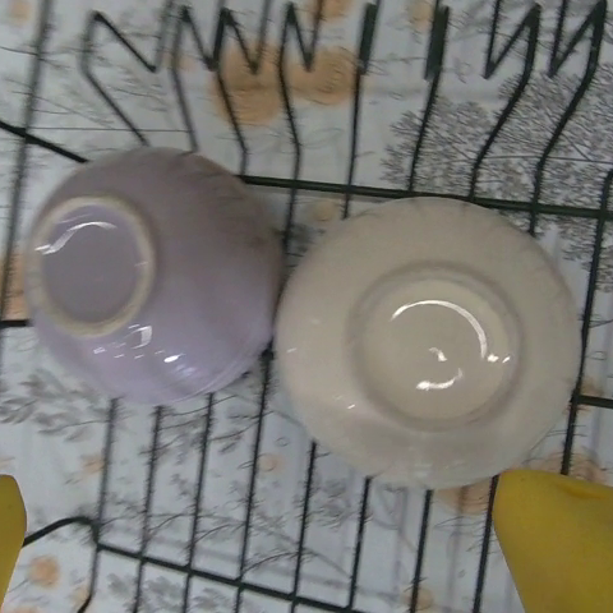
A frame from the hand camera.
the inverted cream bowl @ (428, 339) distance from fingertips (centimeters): 8.0
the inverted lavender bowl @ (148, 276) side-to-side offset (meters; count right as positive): -0.036
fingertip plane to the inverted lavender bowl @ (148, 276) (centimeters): 8.8
